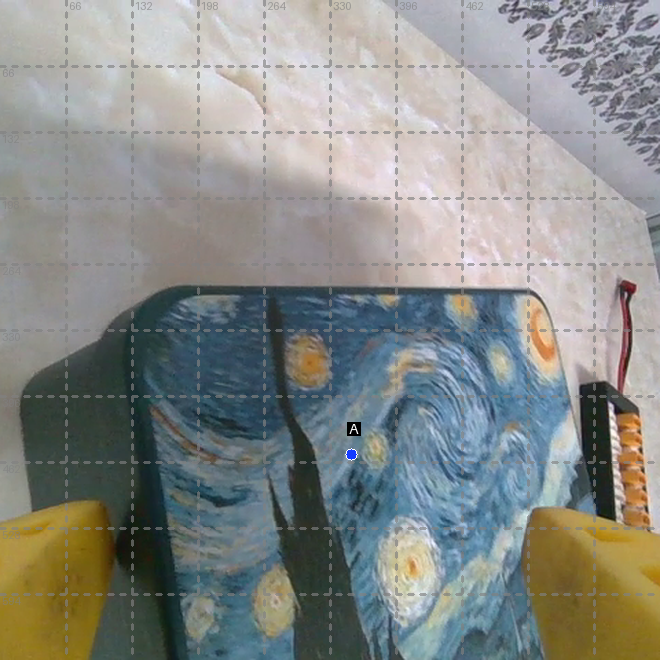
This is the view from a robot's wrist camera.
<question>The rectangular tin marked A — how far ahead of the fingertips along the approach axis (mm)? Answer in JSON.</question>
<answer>{"value_mm": 27}</answer>
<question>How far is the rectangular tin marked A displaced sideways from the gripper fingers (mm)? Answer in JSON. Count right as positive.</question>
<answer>{"right_mm": 7}</answer>
